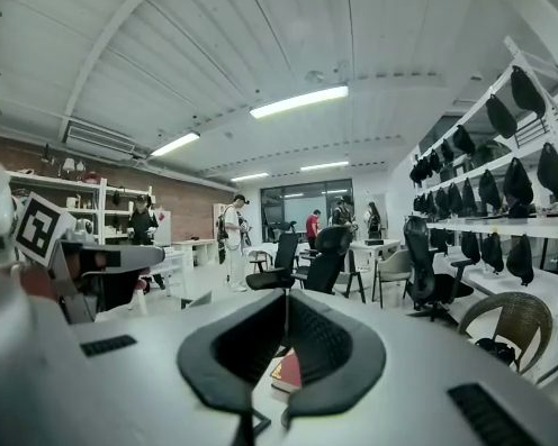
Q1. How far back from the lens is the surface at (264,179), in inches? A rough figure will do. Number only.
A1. 184

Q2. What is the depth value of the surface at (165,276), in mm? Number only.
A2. 2550

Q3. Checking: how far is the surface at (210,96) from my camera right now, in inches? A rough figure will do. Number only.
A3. 74

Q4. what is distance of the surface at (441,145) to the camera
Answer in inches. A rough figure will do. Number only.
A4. 42

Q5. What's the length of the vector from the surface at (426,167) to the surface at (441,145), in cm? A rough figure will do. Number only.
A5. 44

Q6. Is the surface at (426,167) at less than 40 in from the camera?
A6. no

